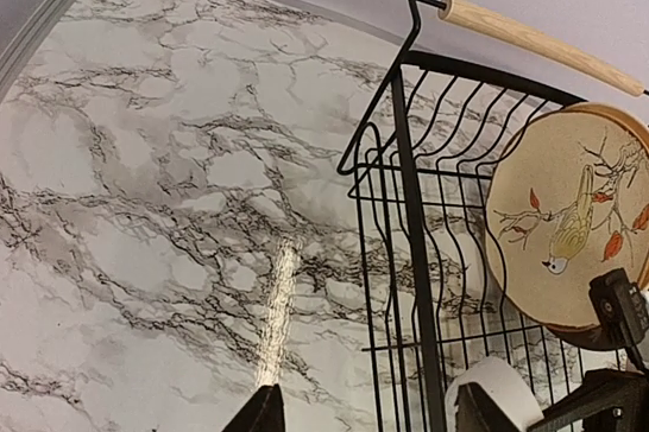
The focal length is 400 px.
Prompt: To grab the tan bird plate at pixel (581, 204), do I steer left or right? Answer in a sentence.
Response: To center on the tan bird plate at pixel (581, 204), the arm must translate right.

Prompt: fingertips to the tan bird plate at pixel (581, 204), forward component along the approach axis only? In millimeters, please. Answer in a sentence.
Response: Counting only the direction the gripper points, the tan bird plate at pixel (581, 204) is ahead of the jaw tips by 227 mm.

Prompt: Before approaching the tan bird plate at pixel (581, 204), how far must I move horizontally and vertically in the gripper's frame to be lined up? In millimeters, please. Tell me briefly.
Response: Move 188 mm to the right and 51 mm down.

